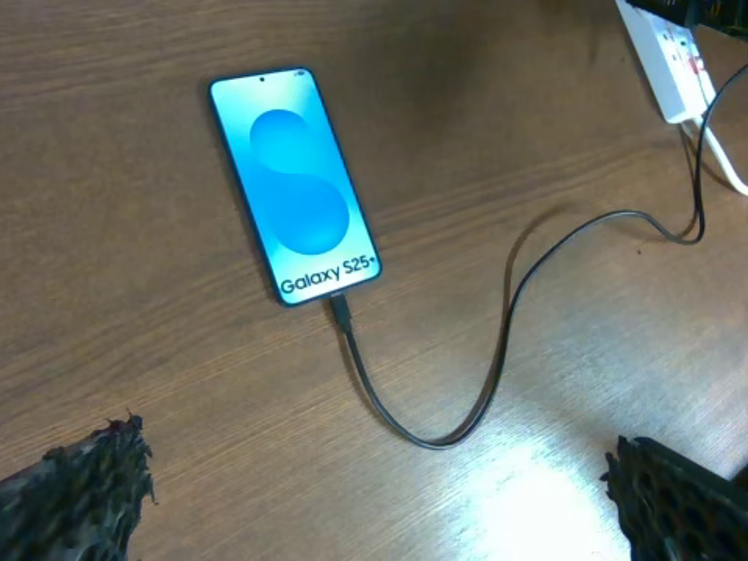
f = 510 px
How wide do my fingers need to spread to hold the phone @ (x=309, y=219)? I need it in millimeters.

Approximately 75 millimeters.

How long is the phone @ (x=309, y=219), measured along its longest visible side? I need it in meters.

Roughly 0.159 meters at its longest.

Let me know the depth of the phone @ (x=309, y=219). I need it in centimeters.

I'd say 34.4 centimeters.

